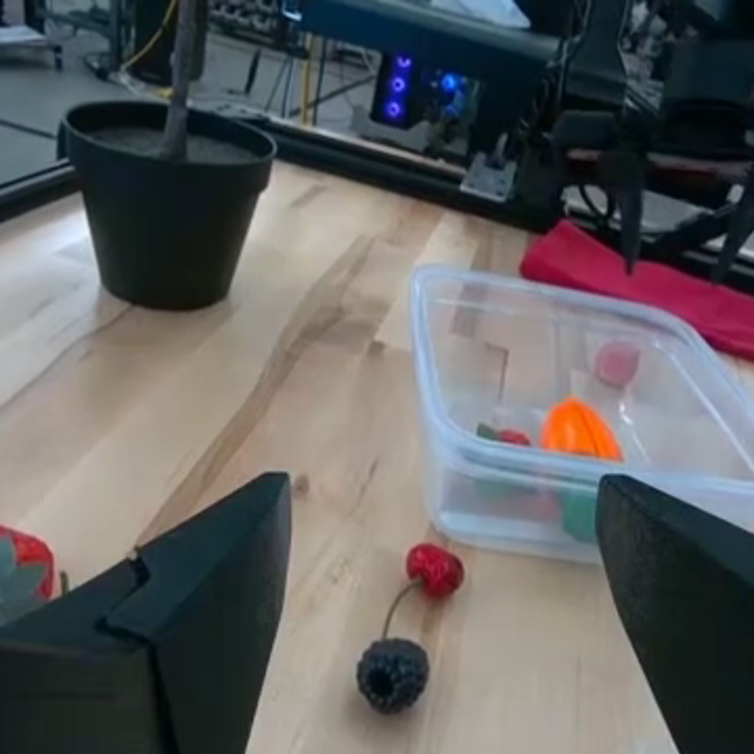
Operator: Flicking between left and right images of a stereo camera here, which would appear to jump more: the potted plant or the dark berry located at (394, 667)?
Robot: the dark berry
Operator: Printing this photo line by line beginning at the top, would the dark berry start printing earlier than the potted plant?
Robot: no
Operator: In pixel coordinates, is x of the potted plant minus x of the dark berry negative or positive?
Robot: negative
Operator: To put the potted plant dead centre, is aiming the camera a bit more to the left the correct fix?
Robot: yes
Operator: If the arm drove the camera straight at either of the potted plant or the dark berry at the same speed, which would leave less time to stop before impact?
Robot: the dark berry
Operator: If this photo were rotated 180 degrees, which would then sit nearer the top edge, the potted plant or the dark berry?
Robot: the dark berry
